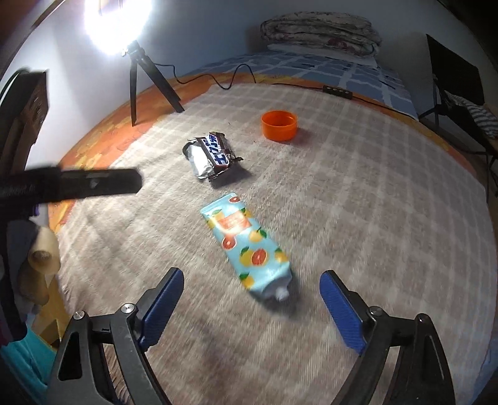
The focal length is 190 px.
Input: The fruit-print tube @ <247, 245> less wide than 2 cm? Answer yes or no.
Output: no
